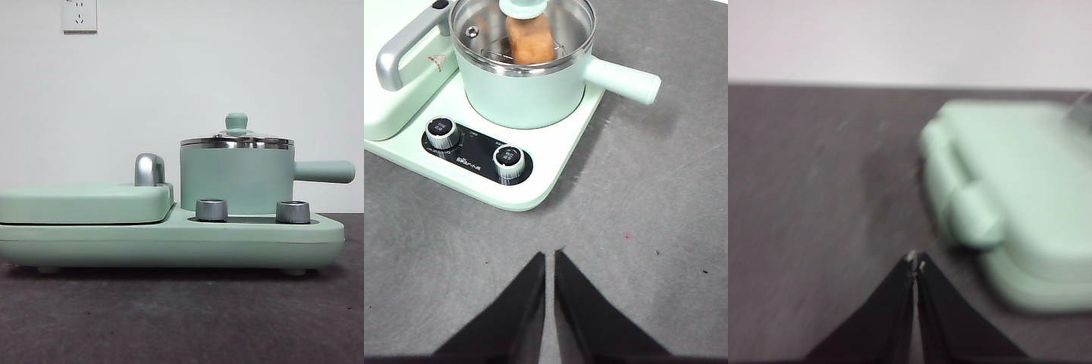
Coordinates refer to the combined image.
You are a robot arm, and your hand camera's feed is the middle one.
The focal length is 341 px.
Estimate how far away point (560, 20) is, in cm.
38.9
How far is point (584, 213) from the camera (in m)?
0.409
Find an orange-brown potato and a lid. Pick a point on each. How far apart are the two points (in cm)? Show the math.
Orange-brown potato: at (531, 41), depth ≈ 36.4 cm
Lid: at (561, 23), depth ≈ 38.9 cm
Difference across the image ≈ 4.6 cm
Depth difference = 38.9 - 36.4 = 2.5 cm
Straight-line distance = √(difference across the image² + depth difference²) = √(4.6² + 2.5²) = 5.2 cm
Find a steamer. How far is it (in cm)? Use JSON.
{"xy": [528, 86], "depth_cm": 34.5}
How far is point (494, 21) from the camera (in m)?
0.400
